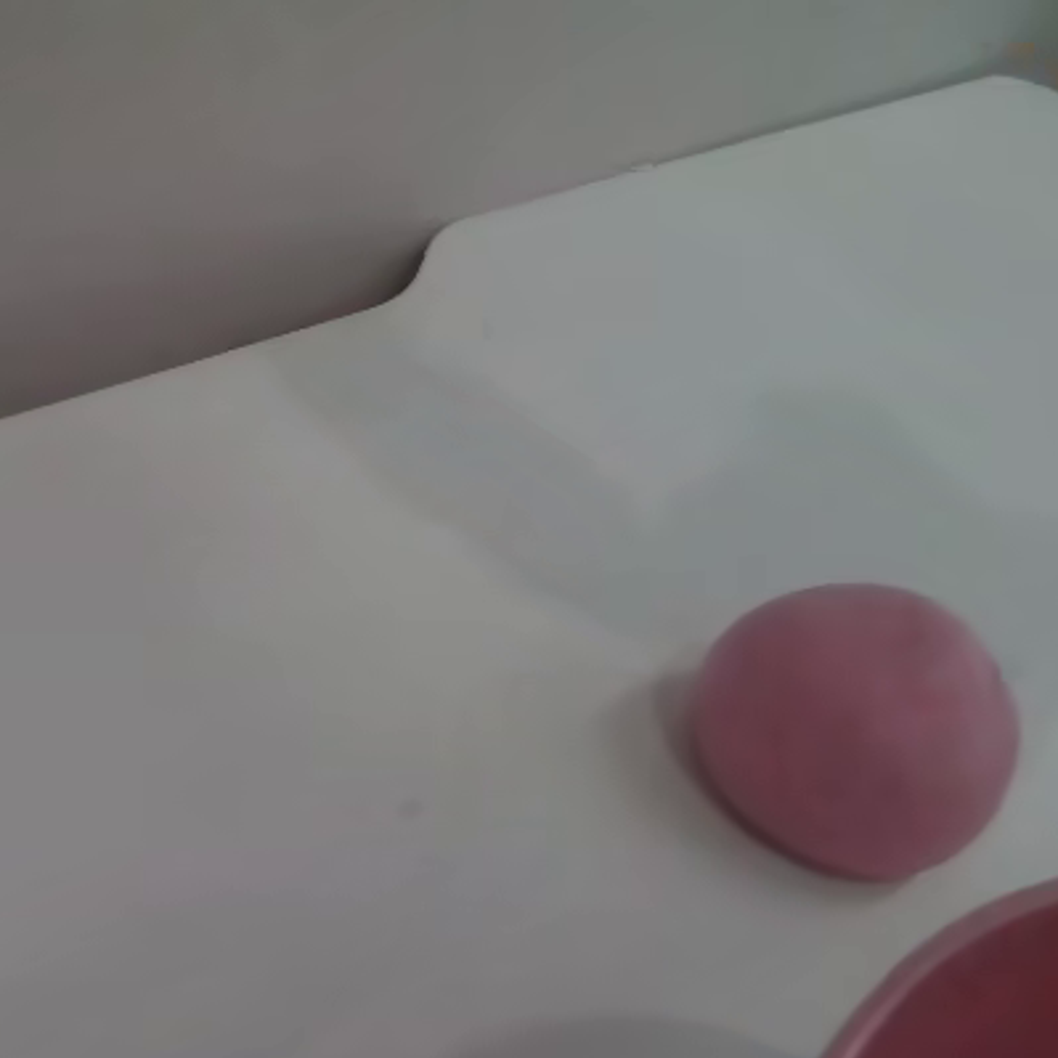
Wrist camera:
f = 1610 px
(1) depth of the small solid pink dome at (x=852, y=709)
Use centimetres. No need to be exact.
Solution: 32 cm
(2) teleop here, will the small solid pink dome at (x=852, y=709) fit between the pads at 4 cm open? (yes/no)
Solution: No
